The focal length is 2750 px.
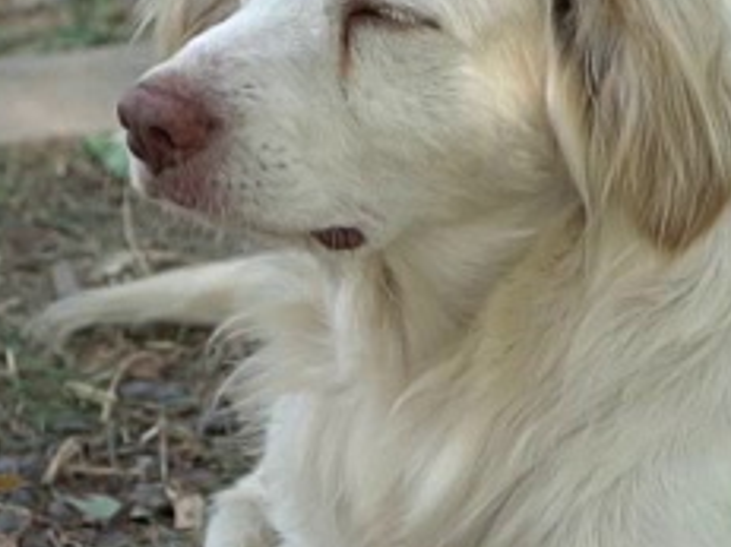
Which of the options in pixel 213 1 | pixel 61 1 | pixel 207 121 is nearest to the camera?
pixel 207 121

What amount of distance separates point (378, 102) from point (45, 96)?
217 centimetres

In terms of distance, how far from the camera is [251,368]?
12.7 feet

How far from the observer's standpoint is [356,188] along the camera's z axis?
3.25 m

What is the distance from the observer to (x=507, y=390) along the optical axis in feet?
11.5

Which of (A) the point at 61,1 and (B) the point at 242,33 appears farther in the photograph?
(A) the point at 61,1

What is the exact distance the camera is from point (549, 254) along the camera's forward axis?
135 inches

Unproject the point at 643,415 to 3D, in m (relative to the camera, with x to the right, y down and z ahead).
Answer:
(0.35, 0.18, 3.46)

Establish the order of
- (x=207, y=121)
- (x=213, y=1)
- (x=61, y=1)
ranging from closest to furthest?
(x=207, y=121) < (x=213, y=1) < (x=61, y=1)

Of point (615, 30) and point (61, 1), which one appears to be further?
point (61, 1)

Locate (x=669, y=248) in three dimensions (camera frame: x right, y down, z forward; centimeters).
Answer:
(36, -3, 329)

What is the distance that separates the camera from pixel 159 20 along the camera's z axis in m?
3.82

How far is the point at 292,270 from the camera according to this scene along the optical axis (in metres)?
3.69

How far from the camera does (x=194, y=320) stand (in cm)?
461

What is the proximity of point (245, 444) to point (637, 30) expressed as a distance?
1.32 meters

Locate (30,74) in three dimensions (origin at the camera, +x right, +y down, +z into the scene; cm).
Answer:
(-66, -39, 538)

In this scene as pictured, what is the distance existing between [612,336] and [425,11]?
497 millimetres

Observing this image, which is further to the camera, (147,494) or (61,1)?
(61,1)

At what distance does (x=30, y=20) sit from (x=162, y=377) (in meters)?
1.44

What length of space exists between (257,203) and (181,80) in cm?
17

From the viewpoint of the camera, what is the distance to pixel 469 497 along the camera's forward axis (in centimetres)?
350

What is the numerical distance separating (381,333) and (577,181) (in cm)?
39

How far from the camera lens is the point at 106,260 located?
4.86m
